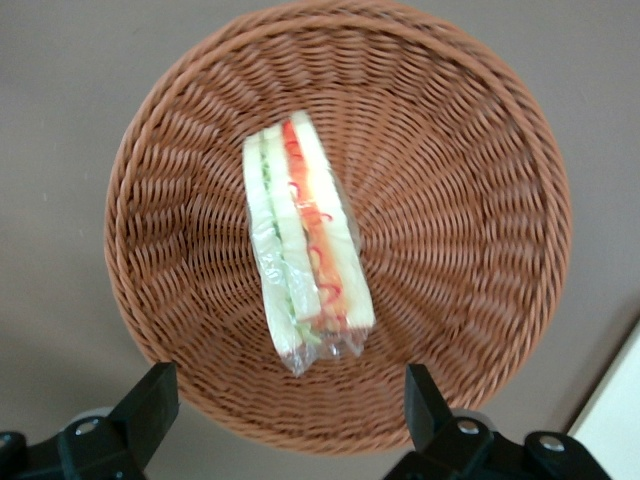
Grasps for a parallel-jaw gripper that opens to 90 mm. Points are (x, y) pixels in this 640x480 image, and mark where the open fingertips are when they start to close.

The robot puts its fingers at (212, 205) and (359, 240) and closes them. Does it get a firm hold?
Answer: No

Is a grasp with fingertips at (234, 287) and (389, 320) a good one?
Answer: Yes

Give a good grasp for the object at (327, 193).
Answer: [[245, 303], [382, 248]]

